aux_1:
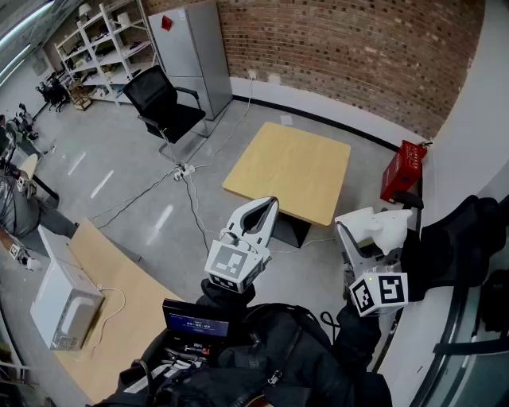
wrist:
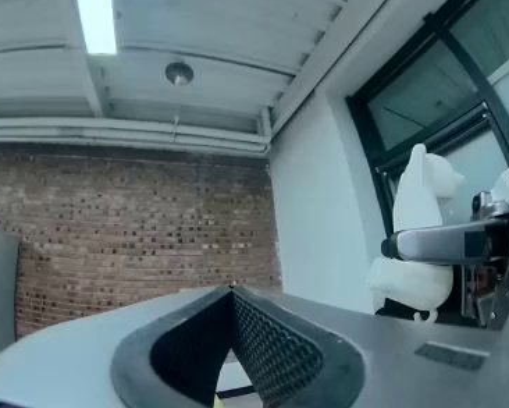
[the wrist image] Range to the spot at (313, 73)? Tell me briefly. Depth: 152 centimetres.
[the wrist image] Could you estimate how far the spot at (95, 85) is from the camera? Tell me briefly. About 124 centimetres from the camera.
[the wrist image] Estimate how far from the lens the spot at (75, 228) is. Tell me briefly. 150 centimetres.
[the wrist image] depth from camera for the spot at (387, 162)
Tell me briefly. Around 135 centimetres.
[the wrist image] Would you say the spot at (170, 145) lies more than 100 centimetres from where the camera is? yes
